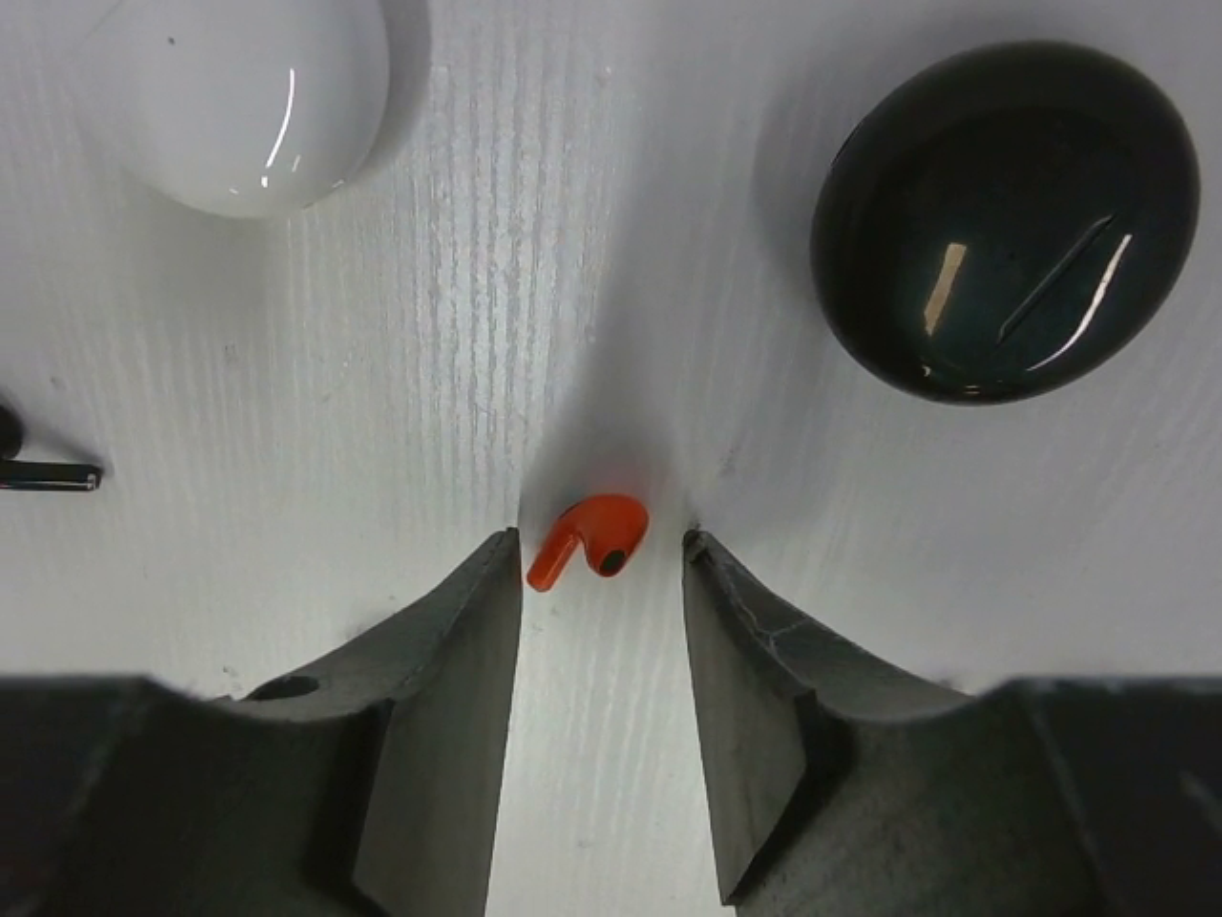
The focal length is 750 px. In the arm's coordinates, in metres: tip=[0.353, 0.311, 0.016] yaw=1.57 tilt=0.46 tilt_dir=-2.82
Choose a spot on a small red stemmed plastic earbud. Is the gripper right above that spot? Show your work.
Small red stemmed plastic earbud: pixel (608, 524)
Going straight down, the gripper lands at: (601, 545)
Error right in the image ≈ 0.002 m
Error up in the image ≈ 0.005 m
Image right, in the arm's axes = (cos(yaw), sin(yaw)) = (cos(1.57), sin(1.57)) = (0.001, 1.000)
Image up, in the arm's axes = (-sin(yaw), cos(yaw)) = (-1.000, 0.001)
Move = error right × image right + error up × image up = 0.002 × (0.001, 1.000) + 0.005 × (-1.000, 0.001) = (-0.005, 0.002) m
Target = tip + move = (0.353, 0.311) + (-0.005, 0.002) = (0.348, 0.313) m
Distance to move = √((-0.005)² + 0.002²) = 0.005 m
Lined up (within 0.02 m)? 0.005 < 0.02, so yes
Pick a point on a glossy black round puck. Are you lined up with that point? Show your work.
Glossy black round puck: pixel (1007, 211)
Going straight down, the gripper lands at: (601, 545)
Error right in the image ≈ 0.057 m
Error up in the image ≈ 0.068 m
Image right, in the arm's axes = (cos(yaw), sin(yaw)) = (cos(1.57), sin(1.57)) = (0.001, 1.000)
Image up, in the arm's axes = (-sin(yaw), cos(yaw)) = (-1.000, 0.001)
Move = error right × image right + error up × image up = 0.057 × (0.001, 1.000) + 0.068 × (-1.000, 0.001) = (-0.068, 0.057) m
Target = tip + move = (0.353, 0.311) + (-0.068, 0.057) = (0.285, 0.368) m
Distance to move = √((-0.068)² + 0.057²) = 0.089 m
Lined up (within 0.02 m)? 0.089 ≥ 0.02, so no
